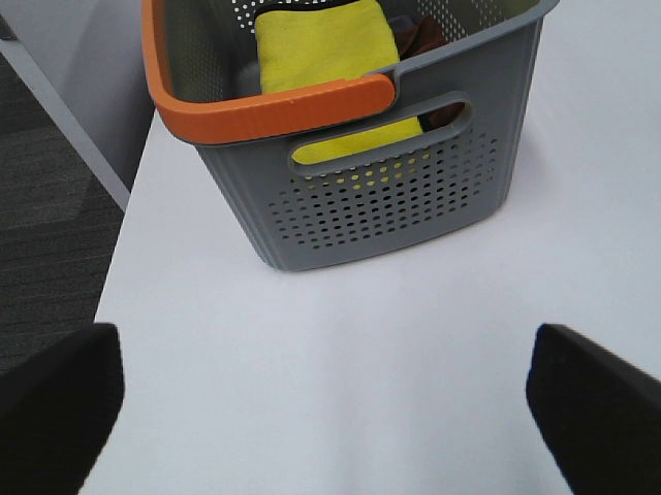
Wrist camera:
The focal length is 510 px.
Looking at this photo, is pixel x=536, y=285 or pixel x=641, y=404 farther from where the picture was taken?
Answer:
Pixel x=536, y=285, it's more distant.
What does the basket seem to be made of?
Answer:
Plastic
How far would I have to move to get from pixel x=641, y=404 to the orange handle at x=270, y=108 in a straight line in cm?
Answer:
Around 22.9 centimeters, point to point.
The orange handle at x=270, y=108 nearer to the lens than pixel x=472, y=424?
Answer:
Yes.
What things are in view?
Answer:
A grey basket with an orange handle, holding a folded yellow cloth and something dark brown, on a white surface.
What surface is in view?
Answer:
A smooth white tabletop
